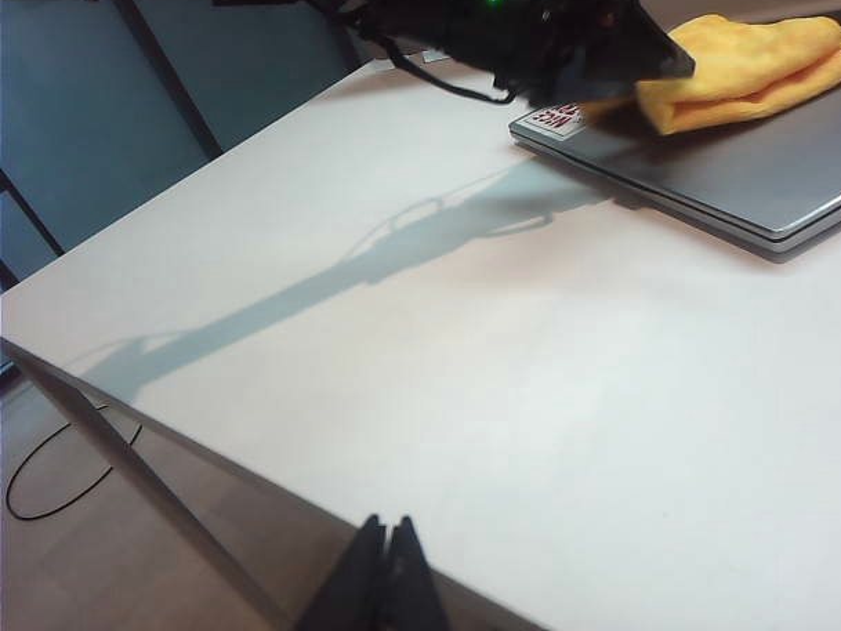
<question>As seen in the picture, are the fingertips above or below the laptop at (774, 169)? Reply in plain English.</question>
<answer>The fingertips appear below the laptop at (774, 169) in the picture.</answer>
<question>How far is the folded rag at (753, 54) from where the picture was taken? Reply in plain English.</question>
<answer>The depth is 429 mm.</answer>
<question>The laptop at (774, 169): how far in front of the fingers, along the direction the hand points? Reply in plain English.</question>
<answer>285 mm in the pointing direction.</answer>
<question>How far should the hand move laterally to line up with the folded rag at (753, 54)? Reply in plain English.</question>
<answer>Best guess: 207 mm to the right.</answer>
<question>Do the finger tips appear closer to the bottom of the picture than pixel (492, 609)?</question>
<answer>No.</answer>
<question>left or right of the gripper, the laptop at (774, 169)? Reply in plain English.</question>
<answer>For the laptop at (774, 169), it's right.</answer>
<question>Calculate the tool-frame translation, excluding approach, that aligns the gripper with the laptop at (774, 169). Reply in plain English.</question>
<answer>It's 187 mm to the right and 43 mm down in the gripper's frame.</answer>
